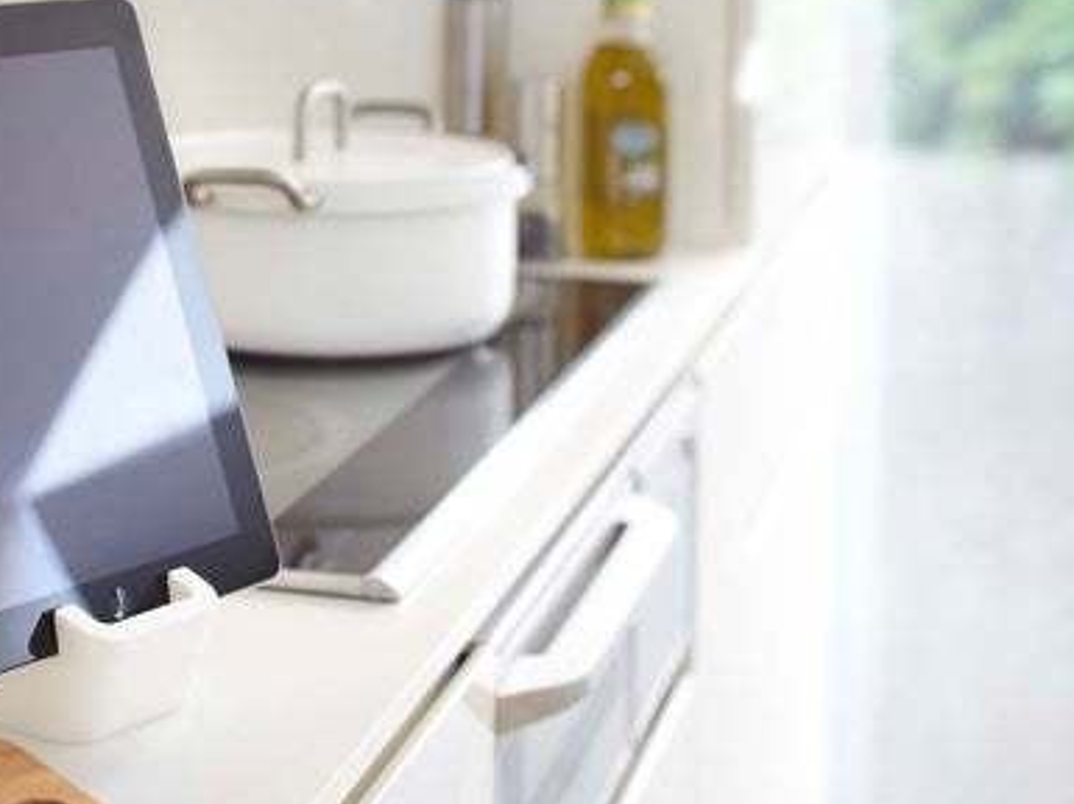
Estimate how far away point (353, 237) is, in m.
1.65
